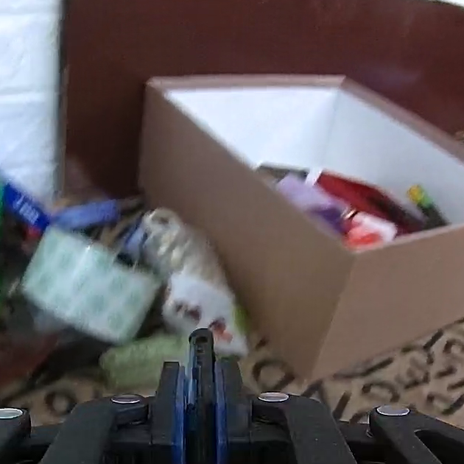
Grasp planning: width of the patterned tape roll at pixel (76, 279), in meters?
0.052 meters
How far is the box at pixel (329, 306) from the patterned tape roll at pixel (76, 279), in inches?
6.2 inches
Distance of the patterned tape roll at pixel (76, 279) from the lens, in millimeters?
337 millimeters
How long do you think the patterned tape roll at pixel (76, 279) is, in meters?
0.082 meters
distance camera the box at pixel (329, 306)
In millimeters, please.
336 millimeters
